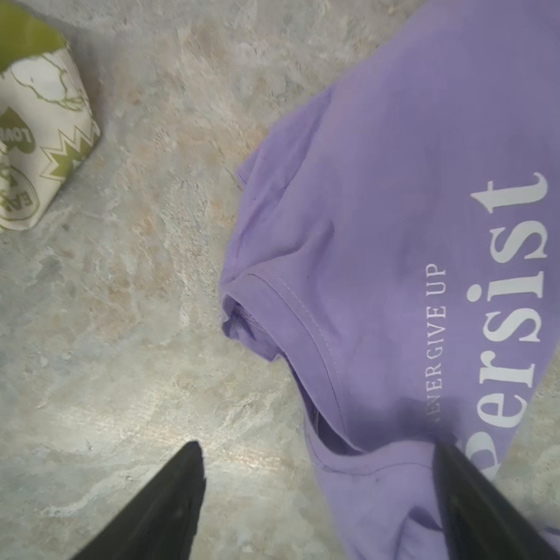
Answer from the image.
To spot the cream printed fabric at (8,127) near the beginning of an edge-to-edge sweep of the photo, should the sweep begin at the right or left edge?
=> left
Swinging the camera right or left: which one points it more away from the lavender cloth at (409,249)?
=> left
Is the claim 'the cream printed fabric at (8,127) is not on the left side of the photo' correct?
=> no
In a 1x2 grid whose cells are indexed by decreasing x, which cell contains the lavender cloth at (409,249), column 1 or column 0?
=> column 0
